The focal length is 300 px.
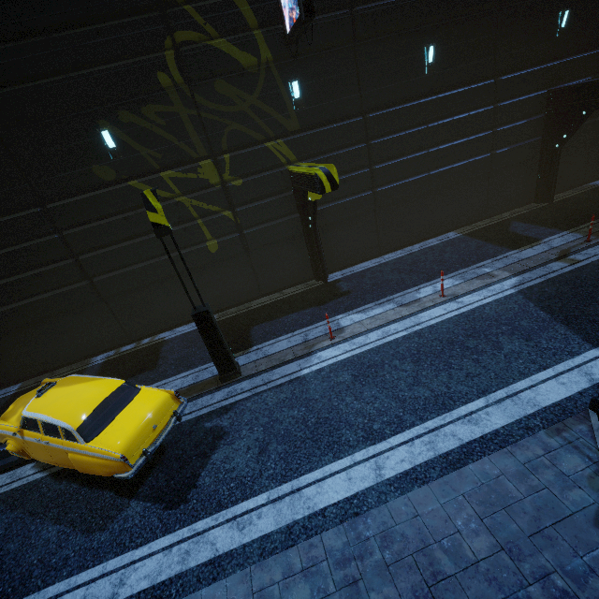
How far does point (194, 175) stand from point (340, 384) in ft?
29.0

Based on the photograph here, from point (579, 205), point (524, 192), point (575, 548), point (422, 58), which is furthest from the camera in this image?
point (524, 192)

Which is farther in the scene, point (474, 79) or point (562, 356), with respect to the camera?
point (474, 79)

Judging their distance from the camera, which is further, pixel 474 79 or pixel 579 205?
pixel 579 205

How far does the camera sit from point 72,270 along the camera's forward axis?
11.1m

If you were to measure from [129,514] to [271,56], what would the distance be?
1346cm

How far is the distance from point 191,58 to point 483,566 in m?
14.0

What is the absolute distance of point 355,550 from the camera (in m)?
4.82

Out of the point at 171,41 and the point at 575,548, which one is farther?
the point at 171,41

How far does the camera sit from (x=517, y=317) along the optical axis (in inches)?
335

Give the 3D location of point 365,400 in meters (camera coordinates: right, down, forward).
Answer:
(1.61, 2.46, 7.32)

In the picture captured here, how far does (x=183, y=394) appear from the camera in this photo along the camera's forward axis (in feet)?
30.0

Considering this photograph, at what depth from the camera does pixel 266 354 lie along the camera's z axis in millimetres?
9938

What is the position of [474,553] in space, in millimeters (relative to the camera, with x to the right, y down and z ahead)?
(2602, 3768, 4441)

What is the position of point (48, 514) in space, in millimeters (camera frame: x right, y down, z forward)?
(-5660, 4838, 6746)

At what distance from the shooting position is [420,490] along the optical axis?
533 cm

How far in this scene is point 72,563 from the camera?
225 inches

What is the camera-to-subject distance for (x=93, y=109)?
376 inches

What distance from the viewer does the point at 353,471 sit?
19.4 feet

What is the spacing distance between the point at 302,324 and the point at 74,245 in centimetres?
869

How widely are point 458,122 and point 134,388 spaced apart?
1536 cm

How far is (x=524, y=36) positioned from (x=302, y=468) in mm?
17821

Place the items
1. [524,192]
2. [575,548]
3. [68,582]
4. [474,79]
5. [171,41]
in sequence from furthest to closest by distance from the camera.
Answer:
[524,192]
[474,79]
[171,41]
[68,582]
[575,548]
